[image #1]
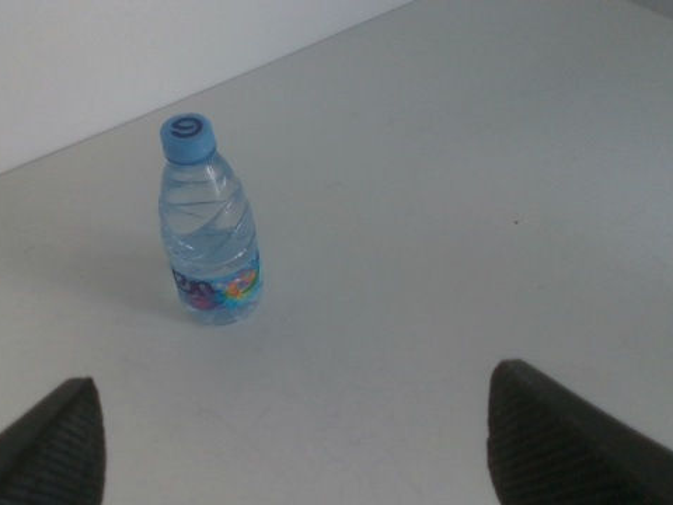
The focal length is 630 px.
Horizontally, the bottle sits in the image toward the left.
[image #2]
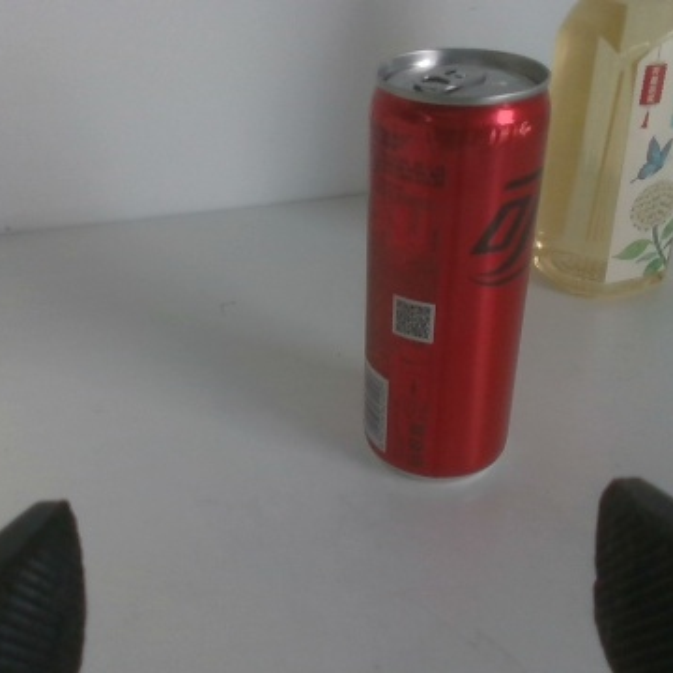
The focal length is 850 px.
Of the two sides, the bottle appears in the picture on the right.
